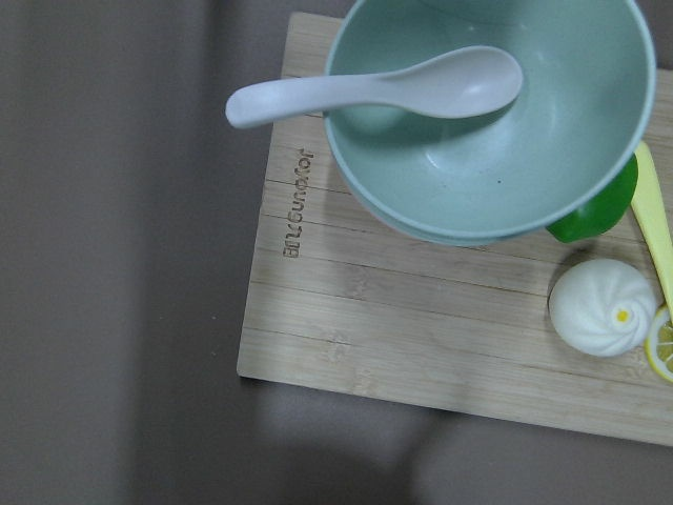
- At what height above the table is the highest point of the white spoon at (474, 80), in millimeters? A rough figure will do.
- It reaches 115 millimeters.
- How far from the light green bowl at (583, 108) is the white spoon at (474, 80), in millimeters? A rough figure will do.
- I'd say 55 millimeters.
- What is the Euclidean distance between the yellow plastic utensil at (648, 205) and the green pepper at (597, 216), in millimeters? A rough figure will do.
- About 64 millimeters, straight-line.
